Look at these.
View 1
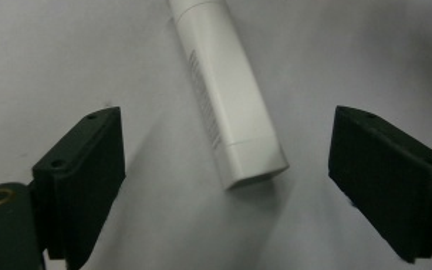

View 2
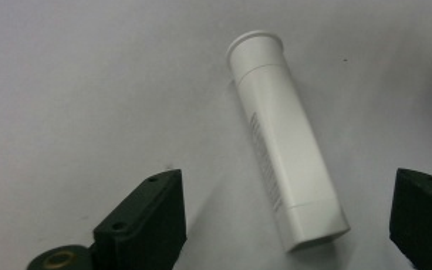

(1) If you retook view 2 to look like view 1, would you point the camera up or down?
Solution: Down.
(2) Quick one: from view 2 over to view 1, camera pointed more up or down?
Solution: Down.
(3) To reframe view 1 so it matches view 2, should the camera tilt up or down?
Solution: Up.
